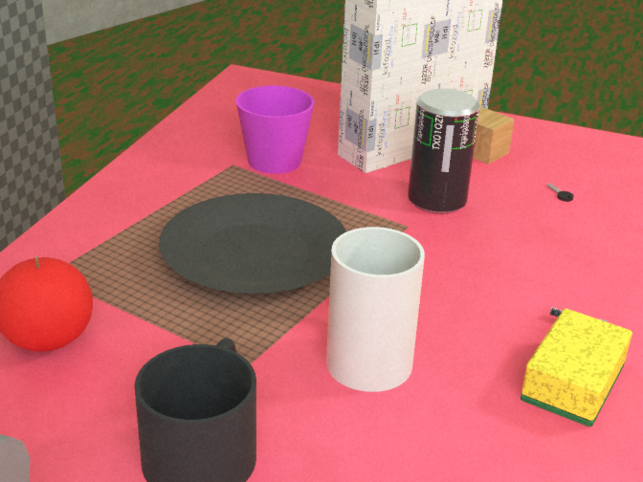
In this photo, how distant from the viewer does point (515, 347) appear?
847 mm

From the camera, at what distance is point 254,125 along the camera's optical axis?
1.07 meters

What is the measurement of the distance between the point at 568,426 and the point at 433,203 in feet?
1.11

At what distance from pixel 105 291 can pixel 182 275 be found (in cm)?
7.3

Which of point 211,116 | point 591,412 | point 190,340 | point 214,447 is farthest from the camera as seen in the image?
point 211,116

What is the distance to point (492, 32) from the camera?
3.724ft

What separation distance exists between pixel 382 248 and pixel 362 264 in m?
0.02

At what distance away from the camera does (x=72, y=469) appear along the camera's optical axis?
709mm

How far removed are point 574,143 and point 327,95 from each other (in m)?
0.34

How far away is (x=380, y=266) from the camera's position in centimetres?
81.0

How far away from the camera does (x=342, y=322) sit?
30.23 inches

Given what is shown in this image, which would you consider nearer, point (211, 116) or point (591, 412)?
point (591, 412)

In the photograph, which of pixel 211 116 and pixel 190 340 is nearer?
pixel 190 340

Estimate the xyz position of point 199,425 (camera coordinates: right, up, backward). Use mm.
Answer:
(-81, -123, -647)

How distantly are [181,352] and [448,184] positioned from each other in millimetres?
413

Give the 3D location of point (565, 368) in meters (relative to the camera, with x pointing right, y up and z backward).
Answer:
(0.195, -0.102, -0.763)

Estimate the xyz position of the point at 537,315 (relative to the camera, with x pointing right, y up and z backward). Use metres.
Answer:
(0.201, -0.069, -0.890)

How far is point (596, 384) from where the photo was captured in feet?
2.45

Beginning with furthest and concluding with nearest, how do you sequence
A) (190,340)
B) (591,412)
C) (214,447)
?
(190,340)
(591,412)
(214,447)

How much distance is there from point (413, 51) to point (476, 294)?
309 mm

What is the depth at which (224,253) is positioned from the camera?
3.124ft

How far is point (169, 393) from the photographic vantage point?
72.7 centimetres
